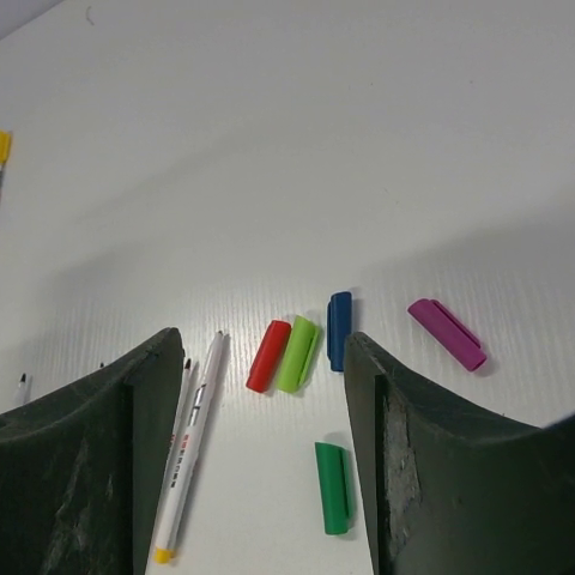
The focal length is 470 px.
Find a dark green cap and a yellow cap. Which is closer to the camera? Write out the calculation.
Dark green cap: at (332, 455), depth ≈ 22.9 cm
Yellow cap: at (1, 146), depth ≈ 48.3 cm
Depths: 22.9 < 48.3
Closer to the camera: dark green cap
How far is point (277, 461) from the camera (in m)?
0.25
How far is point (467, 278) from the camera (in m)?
0.23
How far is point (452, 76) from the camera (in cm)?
27.7
